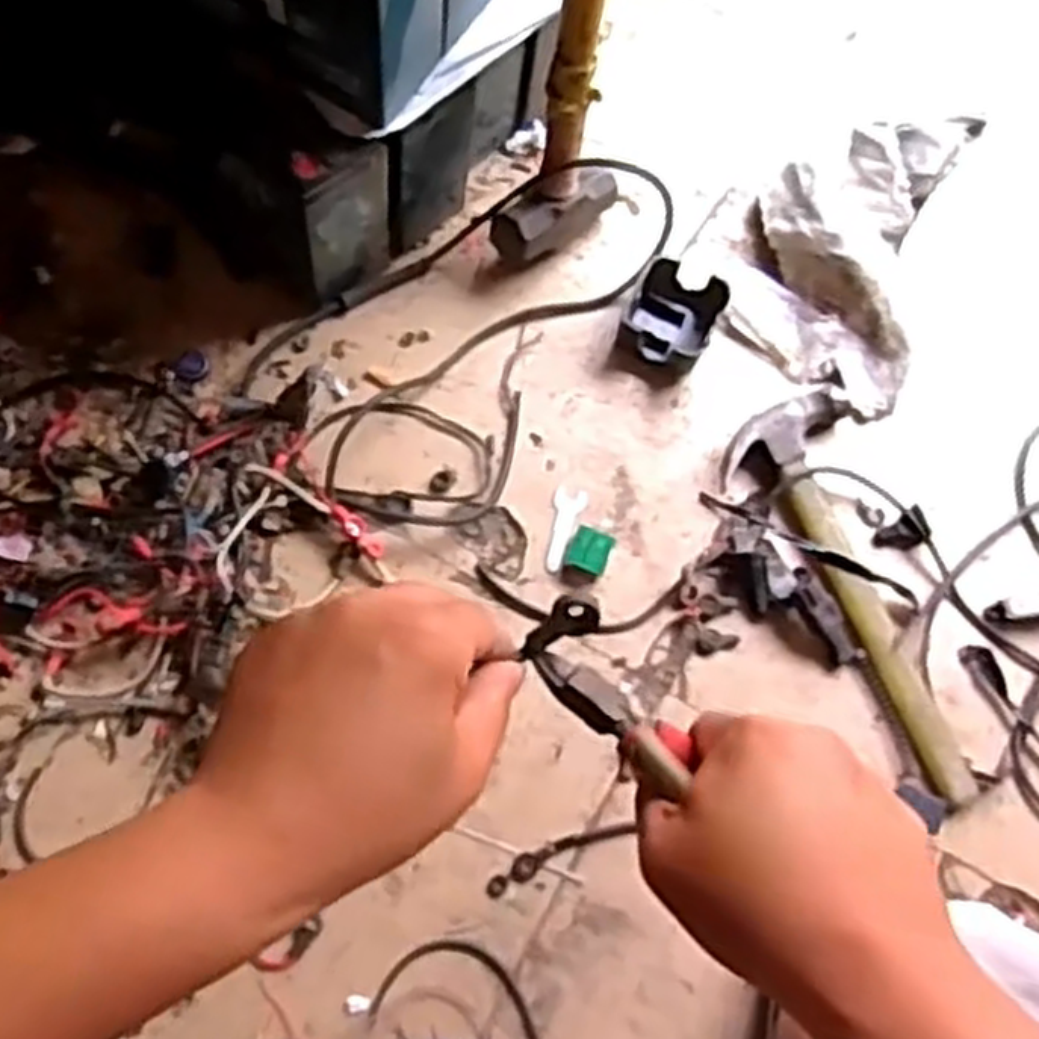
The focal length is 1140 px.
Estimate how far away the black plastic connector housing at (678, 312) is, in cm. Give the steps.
Opposite edges: (716, 276), (665, 378)
Actual size ≈ 9.3 cm
Size in the image = sqrt((716 - 665)^2 + (378 - 276)^2) = 114 px
Depth = focal length * actual size / size in the image = 1140 * 9.3 / 114 = 93.0 cm
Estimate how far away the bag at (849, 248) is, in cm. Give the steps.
Opposite edges: (951, 118), (858, 421)
Actual size ≈ 26.7 cm
Size in the image = sqrt((951 - 858)^2 + (421 - 118)^2) = 317 px
Depth = focal length * actual size / size in the image = 1140 * 26.7 / 317 = 96.0 cm
